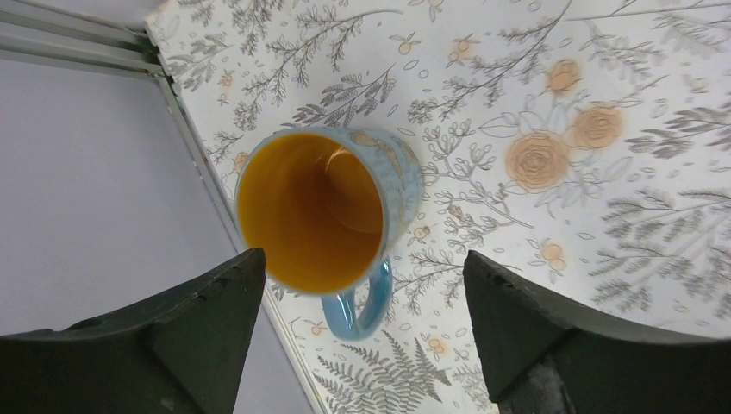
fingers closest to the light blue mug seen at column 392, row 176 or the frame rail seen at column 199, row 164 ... light blue mug
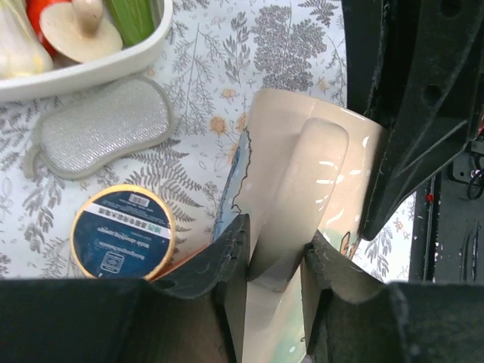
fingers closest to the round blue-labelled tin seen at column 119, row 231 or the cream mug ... cream mug
